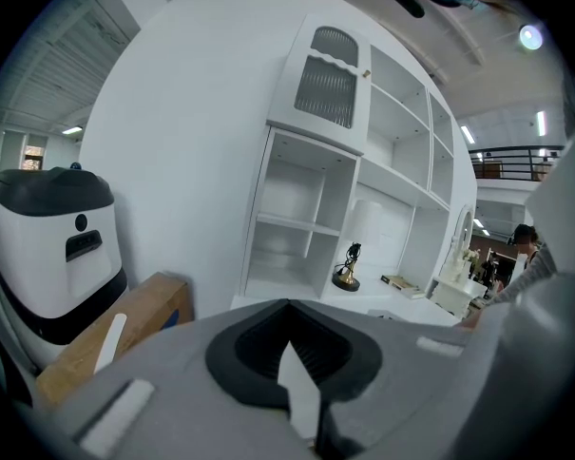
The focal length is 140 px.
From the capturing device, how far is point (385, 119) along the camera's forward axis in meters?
0.49

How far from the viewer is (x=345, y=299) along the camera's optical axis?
50.5 cm

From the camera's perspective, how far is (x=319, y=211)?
60.5 centimetres

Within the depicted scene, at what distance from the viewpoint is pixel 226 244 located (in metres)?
0.61

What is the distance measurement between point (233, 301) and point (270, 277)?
0.19 metres

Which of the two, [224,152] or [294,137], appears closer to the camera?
[294,137]

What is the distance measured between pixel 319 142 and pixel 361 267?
0.68m

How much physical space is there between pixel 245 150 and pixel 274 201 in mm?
248

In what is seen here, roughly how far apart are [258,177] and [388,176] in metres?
0.47

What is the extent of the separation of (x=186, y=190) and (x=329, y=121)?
60.3 centimetres

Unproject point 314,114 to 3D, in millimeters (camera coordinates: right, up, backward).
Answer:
(73, 318, -328)

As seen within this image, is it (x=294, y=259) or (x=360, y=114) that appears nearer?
(x=360, y=114)

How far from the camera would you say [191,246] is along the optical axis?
23.05 inches

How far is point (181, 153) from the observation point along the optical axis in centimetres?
49.7

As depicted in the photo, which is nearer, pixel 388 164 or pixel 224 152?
pixel 224 152

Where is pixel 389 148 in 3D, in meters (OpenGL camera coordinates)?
(0.573, 0.458, -0.644)

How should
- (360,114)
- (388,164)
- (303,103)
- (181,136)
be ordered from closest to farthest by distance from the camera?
(303,103), (360,114), (181,136), (388,164)

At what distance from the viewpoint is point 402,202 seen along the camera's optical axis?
2.420ft

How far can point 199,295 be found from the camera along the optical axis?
2.089 ft

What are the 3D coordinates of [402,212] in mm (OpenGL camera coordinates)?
(716, 109, -751)

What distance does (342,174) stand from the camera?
1.506 feet

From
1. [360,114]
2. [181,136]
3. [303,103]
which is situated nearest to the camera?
[303,103]
